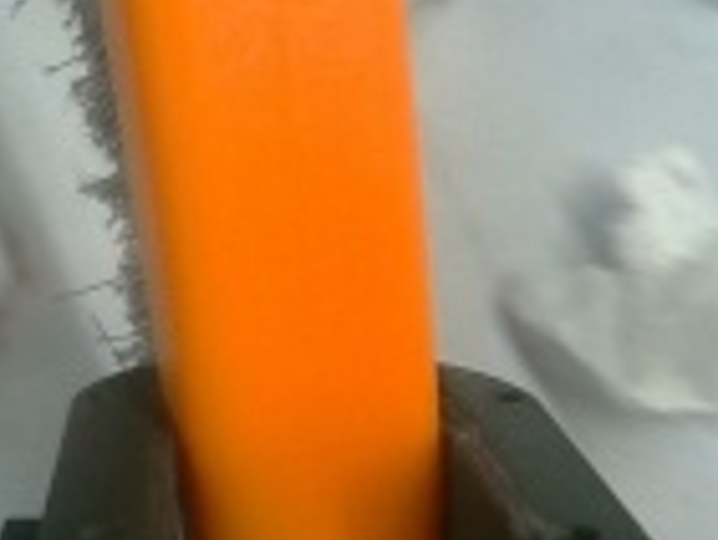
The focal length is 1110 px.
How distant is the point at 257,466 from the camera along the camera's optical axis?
0.289ft

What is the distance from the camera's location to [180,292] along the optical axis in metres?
0.088

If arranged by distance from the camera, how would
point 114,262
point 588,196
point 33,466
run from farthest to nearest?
point 588,196, point 114,262, point 33,466

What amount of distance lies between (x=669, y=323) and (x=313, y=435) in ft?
0.431

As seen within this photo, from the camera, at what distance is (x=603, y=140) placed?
0.792ft

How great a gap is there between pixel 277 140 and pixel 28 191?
0.145 metres

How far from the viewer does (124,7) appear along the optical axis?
8.6cm

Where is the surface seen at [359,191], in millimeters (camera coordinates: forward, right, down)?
(88, 0, -6)

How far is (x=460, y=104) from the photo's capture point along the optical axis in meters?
0.241

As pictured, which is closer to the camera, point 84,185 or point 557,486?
point 557,486

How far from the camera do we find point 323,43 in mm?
86

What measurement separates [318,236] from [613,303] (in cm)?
13.1

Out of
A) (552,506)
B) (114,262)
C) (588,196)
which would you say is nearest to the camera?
(552,506)

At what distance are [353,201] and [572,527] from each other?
0.029 metres

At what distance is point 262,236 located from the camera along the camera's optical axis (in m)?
0.087

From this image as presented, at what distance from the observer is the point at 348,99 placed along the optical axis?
3.43 inches

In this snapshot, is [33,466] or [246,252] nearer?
[246,252]

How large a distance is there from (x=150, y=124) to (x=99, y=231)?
13.4cm

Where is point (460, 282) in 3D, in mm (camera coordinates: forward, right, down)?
(221, 19, 3)

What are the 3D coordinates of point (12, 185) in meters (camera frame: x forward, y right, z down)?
(0.218, -0.070, -0.017)

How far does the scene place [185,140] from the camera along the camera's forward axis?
8.5cm

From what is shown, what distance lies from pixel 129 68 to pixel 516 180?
0.155 metres

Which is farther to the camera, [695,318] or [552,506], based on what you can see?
[695,318]
